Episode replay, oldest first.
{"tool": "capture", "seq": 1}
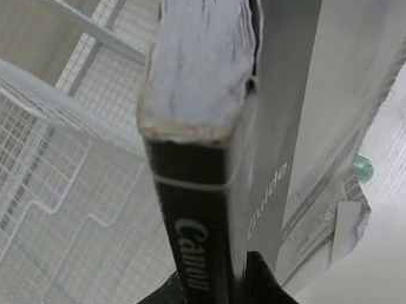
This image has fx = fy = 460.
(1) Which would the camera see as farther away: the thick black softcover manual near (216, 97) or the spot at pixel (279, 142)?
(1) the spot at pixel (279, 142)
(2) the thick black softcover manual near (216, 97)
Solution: 1
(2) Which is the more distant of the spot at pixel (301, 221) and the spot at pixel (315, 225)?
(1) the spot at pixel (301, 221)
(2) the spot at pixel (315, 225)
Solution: 2
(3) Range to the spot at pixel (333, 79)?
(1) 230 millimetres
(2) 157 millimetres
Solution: 2
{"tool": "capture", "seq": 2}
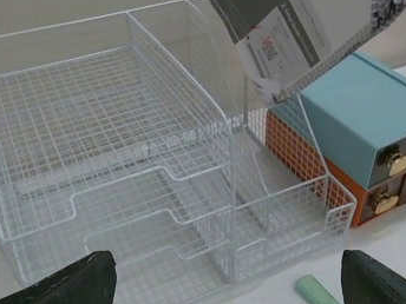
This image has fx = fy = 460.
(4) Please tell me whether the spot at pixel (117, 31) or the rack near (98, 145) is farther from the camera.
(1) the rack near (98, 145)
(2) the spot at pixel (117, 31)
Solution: 1
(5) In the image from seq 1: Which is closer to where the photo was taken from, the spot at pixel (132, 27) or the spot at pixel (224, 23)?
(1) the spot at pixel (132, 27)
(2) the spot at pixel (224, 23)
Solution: 2
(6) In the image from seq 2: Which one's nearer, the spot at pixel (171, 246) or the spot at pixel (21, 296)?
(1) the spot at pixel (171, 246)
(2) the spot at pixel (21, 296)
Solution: 2
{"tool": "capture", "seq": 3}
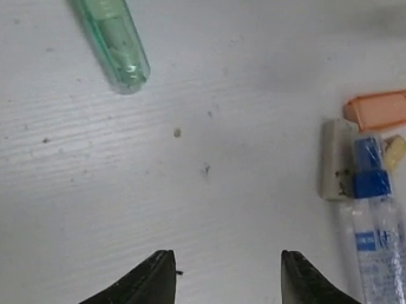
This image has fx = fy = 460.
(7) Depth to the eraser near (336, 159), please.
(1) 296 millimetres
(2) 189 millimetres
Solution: 1
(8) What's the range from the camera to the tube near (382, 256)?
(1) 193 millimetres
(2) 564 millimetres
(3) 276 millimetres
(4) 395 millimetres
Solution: 3
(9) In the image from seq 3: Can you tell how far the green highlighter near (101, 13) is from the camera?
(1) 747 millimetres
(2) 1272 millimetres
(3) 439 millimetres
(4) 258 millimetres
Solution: 4
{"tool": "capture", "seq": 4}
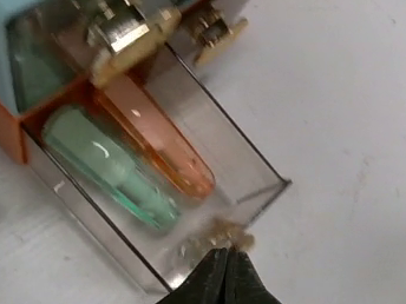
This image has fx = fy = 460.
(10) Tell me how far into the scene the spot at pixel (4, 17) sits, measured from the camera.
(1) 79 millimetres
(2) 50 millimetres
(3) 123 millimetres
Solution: 3
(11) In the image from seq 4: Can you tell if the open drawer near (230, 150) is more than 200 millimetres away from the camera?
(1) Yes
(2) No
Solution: 1
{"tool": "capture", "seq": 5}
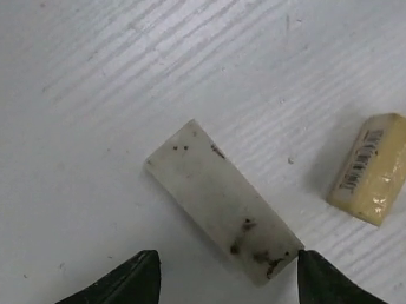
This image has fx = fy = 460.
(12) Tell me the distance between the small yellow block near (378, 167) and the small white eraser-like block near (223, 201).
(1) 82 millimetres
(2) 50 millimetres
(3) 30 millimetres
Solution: 2
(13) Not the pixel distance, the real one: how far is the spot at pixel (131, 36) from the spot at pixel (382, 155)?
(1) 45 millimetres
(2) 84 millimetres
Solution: 2
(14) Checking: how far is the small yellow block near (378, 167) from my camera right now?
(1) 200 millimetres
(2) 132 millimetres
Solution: 2
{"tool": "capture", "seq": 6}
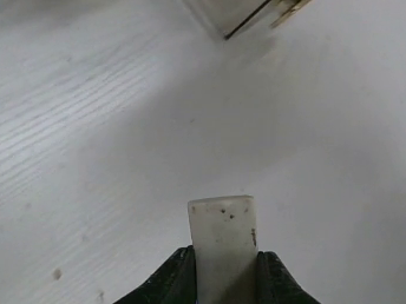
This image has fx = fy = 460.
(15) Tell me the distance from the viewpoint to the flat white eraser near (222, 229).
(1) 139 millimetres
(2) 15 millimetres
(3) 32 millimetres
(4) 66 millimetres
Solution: 1
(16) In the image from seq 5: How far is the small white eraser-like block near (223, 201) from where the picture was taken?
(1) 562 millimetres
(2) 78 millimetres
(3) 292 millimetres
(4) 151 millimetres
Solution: 4
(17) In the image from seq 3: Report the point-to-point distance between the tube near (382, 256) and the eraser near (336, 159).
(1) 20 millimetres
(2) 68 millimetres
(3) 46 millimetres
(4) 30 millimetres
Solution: 2
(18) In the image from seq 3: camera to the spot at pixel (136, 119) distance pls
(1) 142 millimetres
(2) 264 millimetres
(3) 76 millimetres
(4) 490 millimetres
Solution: 2
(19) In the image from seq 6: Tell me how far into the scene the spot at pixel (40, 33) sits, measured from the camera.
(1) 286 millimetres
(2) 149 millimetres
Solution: 1
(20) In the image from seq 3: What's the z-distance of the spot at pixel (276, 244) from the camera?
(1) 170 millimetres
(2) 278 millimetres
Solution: 2
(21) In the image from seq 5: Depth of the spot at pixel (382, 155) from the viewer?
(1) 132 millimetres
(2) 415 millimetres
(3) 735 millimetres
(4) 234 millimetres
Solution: 1
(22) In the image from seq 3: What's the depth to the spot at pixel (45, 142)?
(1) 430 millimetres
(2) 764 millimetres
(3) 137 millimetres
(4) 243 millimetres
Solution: 4
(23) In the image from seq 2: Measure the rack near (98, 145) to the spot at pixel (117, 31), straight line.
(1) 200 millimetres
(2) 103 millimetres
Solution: 1
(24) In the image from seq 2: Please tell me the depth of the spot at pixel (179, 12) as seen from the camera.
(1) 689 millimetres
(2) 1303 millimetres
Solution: 1
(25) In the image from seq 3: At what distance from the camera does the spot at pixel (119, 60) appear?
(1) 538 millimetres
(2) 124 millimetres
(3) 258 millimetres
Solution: 3
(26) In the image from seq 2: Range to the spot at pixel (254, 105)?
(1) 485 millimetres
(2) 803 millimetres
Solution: 2
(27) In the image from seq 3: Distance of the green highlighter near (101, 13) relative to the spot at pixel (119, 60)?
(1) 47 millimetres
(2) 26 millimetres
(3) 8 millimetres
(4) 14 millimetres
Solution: 2
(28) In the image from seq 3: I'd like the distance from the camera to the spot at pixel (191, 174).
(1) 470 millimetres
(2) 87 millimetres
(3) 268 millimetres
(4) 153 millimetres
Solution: 3
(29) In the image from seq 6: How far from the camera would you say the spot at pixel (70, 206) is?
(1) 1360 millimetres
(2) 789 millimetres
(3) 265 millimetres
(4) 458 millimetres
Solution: 3
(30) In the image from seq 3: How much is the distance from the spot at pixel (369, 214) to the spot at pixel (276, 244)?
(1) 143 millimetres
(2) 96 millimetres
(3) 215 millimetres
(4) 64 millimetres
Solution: 4
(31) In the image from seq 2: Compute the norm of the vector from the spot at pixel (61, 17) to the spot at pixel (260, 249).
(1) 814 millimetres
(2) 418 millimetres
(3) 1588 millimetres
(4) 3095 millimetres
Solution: 2
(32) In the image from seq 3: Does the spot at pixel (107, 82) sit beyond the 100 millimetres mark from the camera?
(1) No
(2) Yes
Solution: 2
